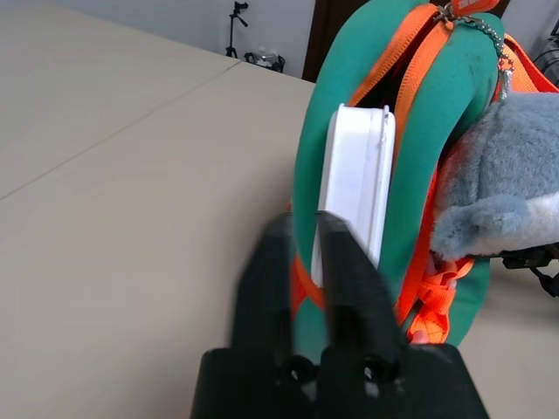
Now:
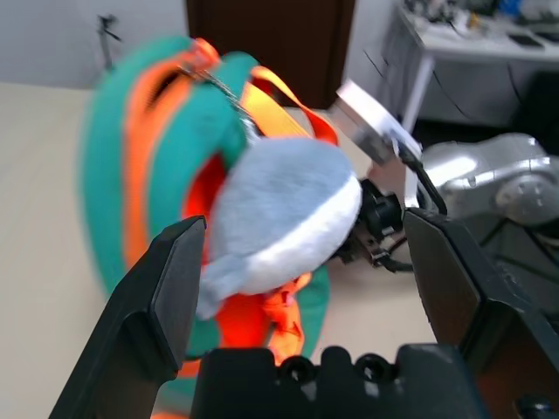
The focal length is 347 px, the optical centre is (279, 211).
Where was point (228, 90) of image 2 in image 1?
[496, 37]
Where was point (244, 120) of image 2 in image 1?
[506, 70]
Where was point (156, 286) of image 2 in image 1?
on the gripper
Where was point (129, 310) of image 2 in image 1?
on the gripper
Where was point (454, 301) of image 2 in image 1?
on the gripper
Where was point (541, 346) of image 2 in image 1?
on the gripper
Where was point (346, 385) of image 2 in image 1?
on the gripper
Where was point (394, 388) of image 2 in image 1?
on the gripper
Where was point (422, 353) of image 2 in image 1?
on the gripper
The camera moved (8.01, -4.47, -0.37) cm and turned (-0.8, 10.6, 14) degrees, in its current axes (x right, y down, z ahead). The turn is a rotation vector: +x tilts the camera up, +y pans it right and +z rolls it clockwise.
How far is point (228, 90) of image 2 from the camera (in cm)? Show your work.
Match in image 1: (496, 37)
Lens distortion: small
Without the rotation = (496, 37) rotated by (0.8, -10.6, -14) degrees = (373, 8)
Parallax in x = 373 − 228 = 145 px
Pixels from centre = 373 − 279 = 94 px
Depth = (focal length × move right − pixels from centre × move ahead) ÷ parallax = (347 × 8.01 − 94 × (-0.37)) ÷ 145 = (2779.47 − (-34.78)) ÷ 145 = 2814.25 ÷ 145 = 19.4 cm
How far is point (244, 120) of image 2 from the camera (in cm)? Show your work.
Match in image 1: (506, 70)
Lens distortion: small
Without the rotation = (506, 70) rotated by (0.8, -10.6, -14) degrees = (388, 37)
Parallax in x = 388 − 244 = 144 px
Pixels from centre = 388 − 279 = 109 px
Depth = (focal length × move right − pixels from centre × move ahead) ÷ parallax = (347 × 8.01 − 109 × (-0.37)) ÷ 144 = (2779.47 − (-40.33)) ÷ 144 = 2819.8 ÷ 144 = 19.6 cm
